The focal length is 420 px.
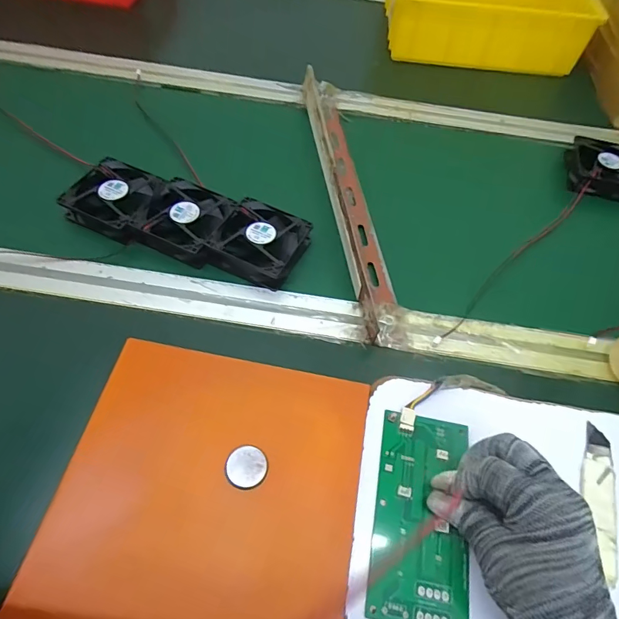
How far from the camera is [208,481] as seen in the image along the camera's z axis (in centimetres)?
33.2

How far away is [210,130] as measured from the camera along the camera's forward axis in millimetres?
627

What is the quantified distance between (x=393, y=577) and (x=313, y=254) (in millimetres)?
451

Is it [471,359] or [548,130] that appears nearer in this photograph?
[471,359]

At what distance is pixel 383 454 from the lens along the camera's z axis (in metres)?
0.316

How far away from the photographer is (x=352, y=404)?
34.3 centimetres

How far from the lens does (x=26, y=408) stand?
592mm

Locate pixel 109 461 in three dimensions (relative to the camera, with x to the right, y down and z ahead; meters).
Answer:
(-0.145, 0.110, 0.307)

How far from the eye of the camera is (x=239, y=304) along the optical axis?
398 mm

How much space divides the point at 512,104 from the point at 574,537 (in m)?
0.678

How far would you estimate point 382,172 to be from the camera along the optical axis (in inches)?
20.80

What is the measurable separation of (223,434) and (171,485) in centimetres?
5.3

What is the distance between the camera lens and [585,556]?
22.6 cm

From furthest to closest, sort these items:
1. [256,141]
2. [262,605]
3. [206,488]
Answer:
[256,141]
[206,488]
[262,605]

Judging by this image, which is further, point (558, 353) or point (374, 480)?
point (558, 353)

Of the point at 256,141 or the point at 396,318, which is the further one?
the point at 256,141

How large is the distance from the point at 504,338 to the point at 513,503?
0.181m

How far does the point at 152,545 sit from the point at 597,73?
2.730 feet

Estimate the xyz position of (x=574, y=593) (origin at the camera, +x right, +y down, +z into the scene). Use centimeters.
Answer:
(13.7, 14.7, 21.9)

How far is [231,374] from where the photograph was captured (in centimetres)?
36.3

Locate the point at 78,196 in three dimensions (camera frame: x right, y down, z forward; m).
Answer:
(-0.230, -0.113, 0.423)

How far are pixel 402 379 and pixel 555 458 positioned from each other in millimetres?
127

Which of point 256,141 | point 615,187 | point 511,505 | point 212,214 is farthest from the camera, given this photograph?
point 256,141
